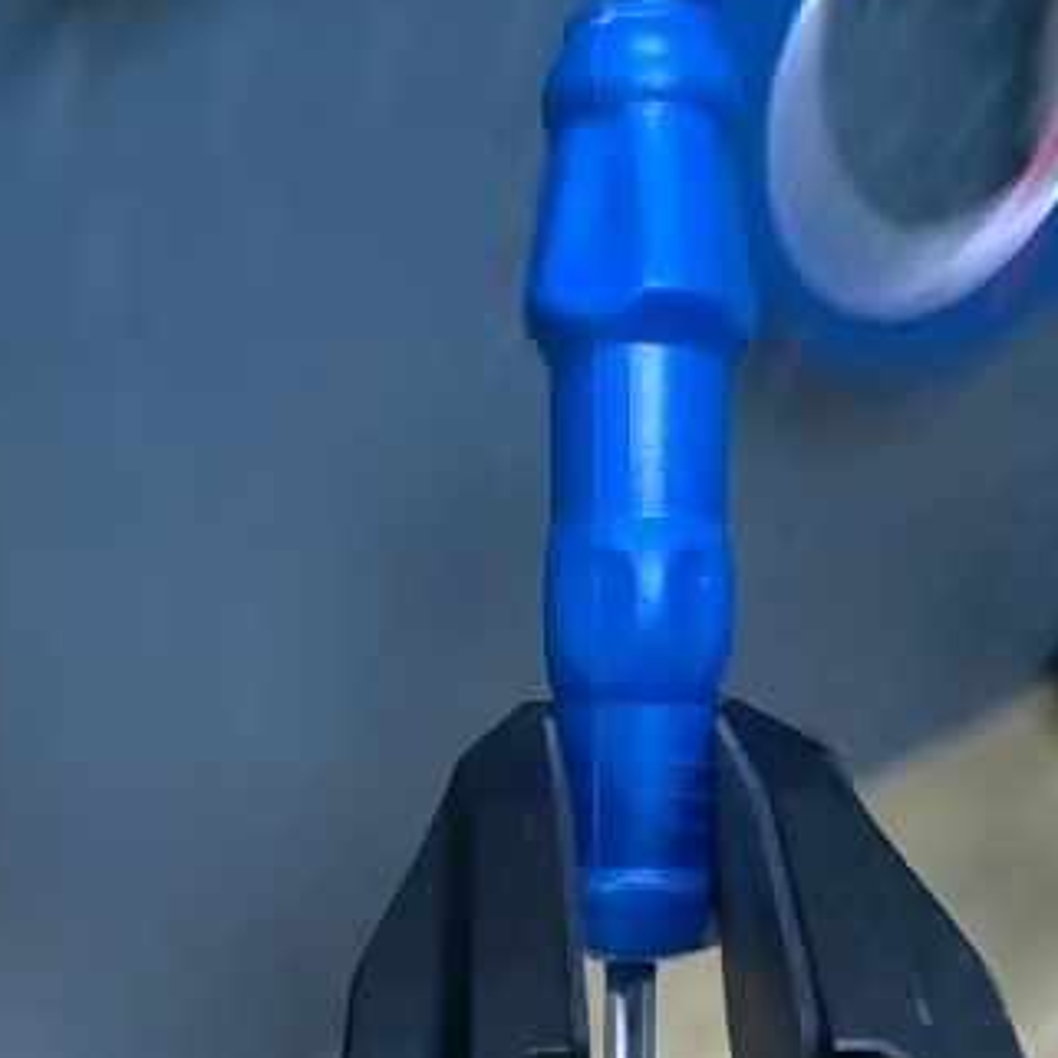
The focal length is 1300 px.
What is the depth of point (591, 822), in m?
0.119
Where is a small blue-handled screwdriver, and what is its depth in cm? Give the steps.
Position in the image: (644, 413)
Edge pixels: (548, 621), (733, 621)
Size in the image = 733 - 548 = 185 px
Actual size ~ 1.7 cm
Depth = focal length * actual size / size in the image = 1300 * 1.7 / 185 = 11.9 cm
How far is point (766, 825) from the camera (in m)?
0.103
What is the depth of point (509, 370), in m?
0.251
